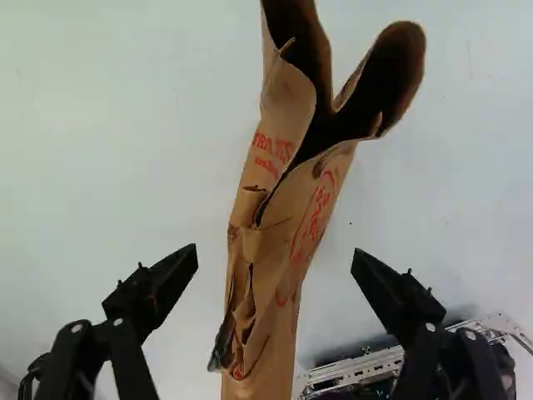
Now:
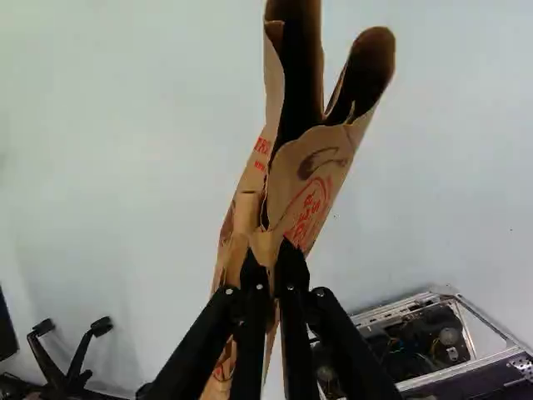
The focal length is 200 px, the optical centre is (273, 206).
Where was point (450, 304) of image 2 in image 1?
[503, 342]
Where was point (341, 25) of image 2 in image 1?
out of view
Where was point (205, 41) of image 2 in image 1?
out of view
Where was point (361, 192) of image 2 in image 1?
[395, 187]
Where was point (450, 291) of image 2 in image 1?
[508, 325]
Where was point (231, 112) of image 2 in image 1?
[163, 43]
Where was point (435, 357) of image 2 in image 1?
out of view
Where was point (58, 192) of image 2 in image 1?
out of view
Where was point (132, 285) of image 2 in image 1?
[67, 318]
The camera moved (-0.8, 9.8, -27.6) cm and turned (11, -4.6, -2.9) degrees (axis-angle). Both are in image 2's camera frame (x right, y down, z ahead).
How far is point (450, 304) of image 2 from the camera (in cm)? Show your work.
Same point in image 1: (503, 342)
Lens distortion: too large to triangulate
Depth ≈ 57.5 cm
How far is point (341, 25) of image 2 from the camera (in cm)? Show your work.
Same point in image 1: out of view, so can't triangulate
Depth ≈ 62.6 cm
